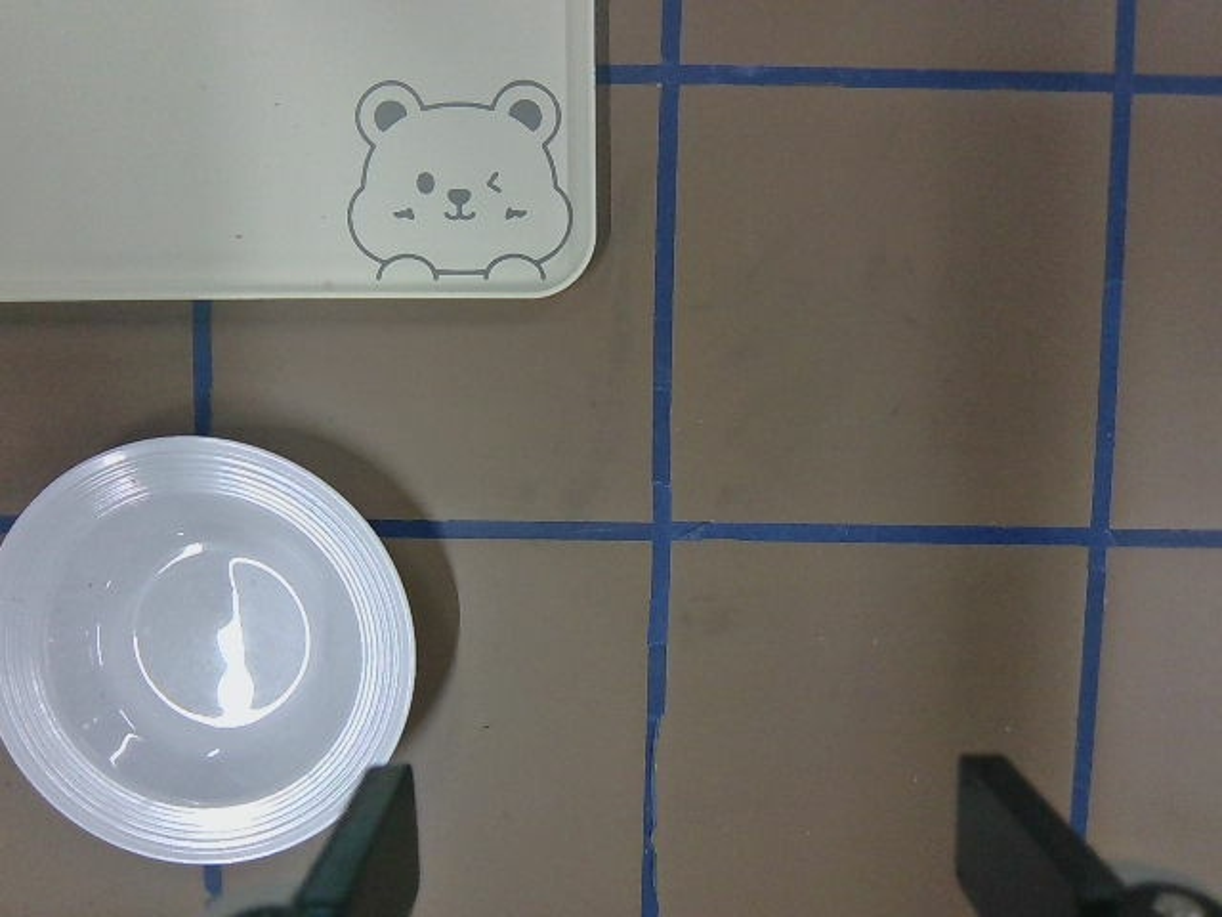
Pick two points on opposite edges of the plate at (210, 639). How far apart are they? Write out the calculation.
Real span: about 22.6 cm
Edge pixels: (207, 438), (207, 862)
Apparent span = 862 - 438 = 424 px
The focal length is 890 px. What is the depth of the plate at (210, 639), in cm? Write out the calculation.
Depth = focal length * real span / apparent span = 890 * 22.6 / 424 = 47.4 cm
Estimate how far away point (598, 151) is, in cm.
46.1
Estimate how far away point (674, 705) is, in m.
0.492
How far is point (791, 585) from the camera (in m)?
0.485
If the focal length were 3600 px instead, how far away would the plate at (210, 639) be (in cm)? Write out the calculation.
Depth = focal length * real span / apparent span = 3600 * 22.6 / 424 = 191.9 cm
